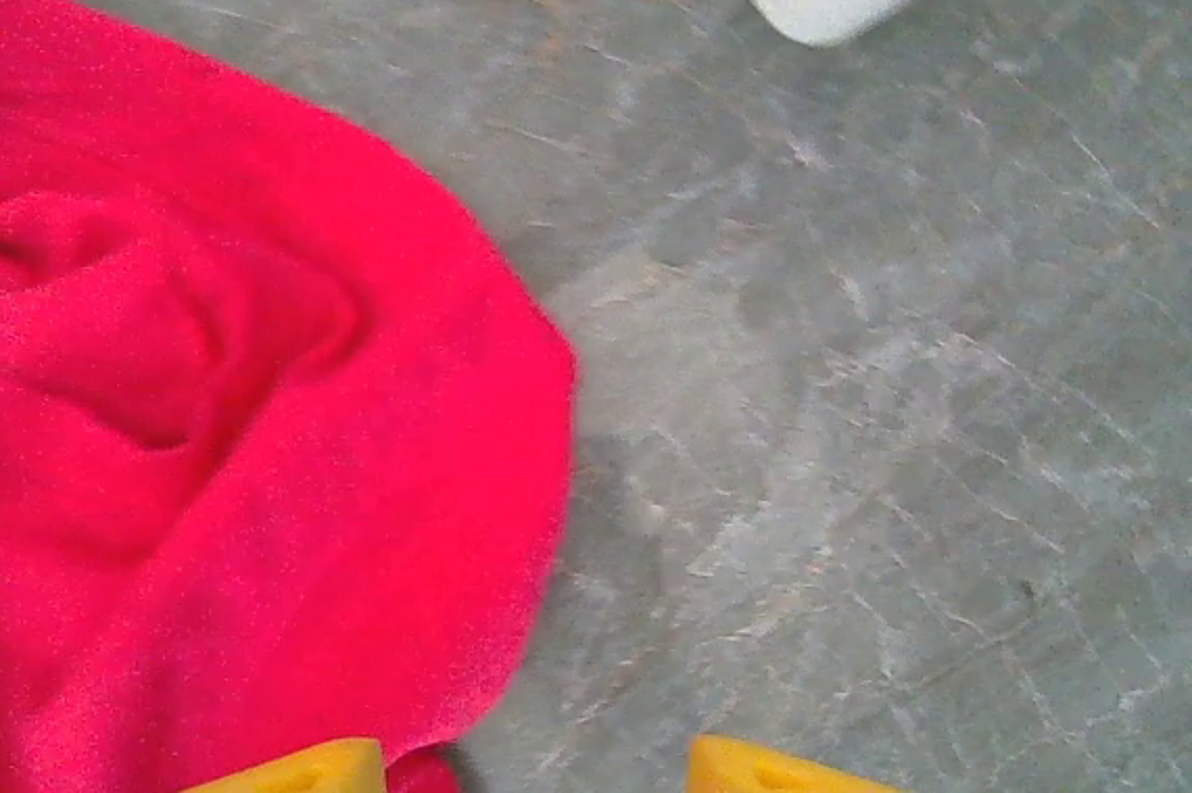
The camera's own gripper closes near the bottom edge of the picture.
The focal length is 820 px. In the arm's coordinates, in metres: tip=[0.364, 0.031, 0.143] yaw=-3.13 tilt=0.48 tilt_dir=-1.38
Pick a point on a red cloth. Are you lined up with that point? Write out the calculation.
Red cloth: at (216, 397)
Going straight down, the gripper lands at: (578, 605)
Error right in the picture ≈ -0.096 m
Error up in the picture ≈ 0.056 m
Picture right, in the arm's axes = (cos(yaw), sin(yaw)) = (cos(-3.13), sin(-3.13)) = (-1.000, -0.012)
Picture up, in the arm's axes = (-sin(yaw), cos(yaw)) = (0.012, -1.000)
Move = error right × picture right + error up × picture up = -0.096 × (-1.000, -0.012) + 0.056 × (0.012, -1.000) = (0.097, -0.055) m
Target = tip + move = (0.364, 0.031) + (0.097, -0.055) = (0.461, -0.024) m
Length of the move = √(0.097² + (-0.055)²) = 0.112 m
Lined up (within 0.02 m)? 0.112 ≥ 0.02, so no
